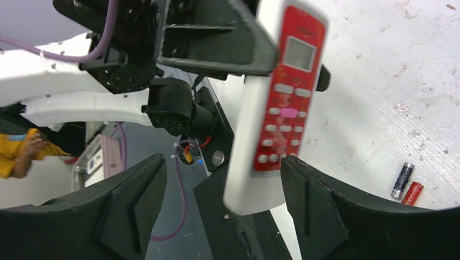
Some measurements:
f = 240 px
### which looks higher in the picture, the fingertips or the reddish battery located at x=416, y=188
the fingertips

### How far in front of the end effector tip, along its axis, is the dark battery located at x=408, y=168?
0.053 m

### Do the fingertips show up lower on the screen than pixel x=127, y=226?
no

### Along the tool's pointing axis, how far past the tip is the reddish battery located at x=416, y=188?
0.031 m

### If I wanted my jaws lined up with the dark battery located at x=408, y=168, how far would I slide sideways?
right by 0.206 m

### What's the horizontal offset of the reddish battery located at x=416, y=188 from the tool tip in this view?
right by 0.207 m

